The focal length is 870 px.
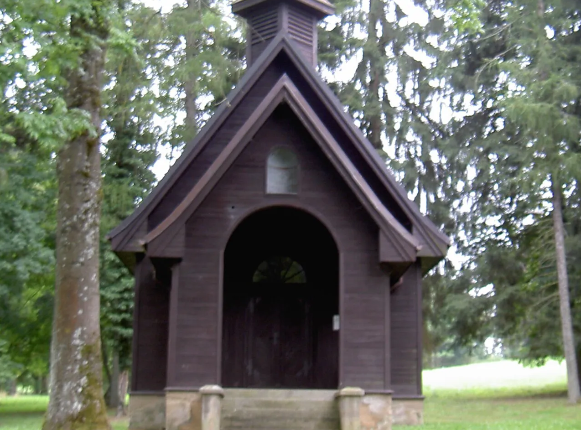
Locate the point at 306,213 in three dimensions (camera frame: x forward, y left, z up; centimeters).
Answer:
(1582, -29, 3)

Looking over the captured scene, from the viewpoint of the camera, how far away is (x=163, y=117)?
998 inches

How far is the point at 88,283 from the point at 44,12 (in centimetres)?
340

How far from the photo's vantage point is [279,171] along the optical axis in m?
15.8

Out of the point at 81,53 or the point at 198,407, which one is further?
the point at 198,407

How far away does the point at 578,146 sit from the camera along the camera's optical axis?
26113 millimetres

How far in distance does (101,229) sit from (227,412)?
14.0 m

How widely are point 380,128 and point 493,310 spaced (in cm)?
674

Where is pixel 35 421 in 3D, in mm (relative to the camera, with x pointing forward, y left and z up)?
(26836, 7724, -6250)

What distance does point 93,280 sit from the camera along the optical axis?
1127 centimetres

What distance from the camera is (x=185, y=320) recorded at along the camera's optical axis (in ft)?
48.8

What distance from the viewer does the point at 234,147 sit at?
48.9 ft

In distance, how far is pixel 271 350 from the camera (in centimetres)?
1788

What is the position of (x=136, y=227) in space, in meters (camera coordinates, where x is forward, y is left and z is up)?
(16.58, 2.90, -0.24)

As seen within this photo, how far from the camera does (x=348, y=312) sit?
49.9ft

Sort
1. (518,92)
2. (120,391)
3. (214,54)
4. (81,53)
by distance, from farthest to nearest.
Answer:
(120,391), (518,92), (214,54), (81,53)

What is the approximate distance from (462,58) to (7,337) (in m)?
19.2

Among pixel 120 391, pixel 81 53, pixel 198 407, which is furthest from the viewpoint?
pixel 120 391

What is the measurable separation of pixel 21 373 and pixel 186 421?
27454 mm

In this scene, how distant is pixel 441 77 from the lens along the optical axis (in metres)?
28.1

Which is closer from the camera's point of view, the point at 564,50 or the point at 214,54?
the point at 214,54

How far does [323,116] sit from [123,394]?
1623cm

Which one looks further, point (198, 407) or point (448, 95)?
point (448, 95)
